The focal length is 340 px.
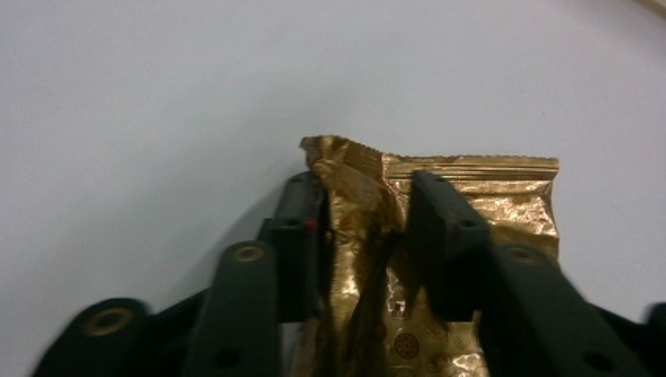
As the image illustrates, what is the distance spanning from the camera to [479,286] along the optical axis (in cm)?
7.0

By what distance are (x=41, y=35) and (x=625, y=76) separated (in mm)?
255

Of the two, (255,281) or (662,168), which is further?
(662,168)

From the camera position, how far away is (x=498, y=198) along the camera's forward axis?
9.2 cm

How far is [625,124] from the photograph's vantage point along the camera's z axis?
0.149 metres

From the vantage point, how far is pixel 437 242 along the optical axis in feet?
0.238

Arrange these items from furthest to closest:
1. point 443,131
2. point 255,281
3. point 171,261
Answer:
point 443,131 > point 171,261 > point 255,281

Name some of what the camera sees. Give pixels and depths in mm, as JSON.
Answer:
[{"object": "gold packet", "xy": [509, 204], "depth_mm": 92}]

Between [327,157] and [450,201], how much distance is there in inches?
1.22

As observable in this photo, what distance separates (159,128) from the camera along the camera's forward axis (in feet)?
0.407

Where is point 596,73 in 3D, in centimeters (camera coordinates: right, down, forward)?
(12.3, -5.4, 15.9)

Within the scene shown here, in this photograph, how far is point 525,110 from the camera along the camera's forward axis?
0.146 metres

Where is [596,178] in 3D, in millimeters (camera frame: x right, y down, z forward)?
(106, -4, 136)

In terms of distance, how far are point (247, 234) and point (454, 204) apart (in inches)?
2.66

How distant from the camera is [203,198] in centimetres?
11.6

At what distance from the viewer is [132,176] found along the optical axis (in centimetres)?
11.6

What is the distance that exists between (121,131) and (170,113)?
0.69 inches
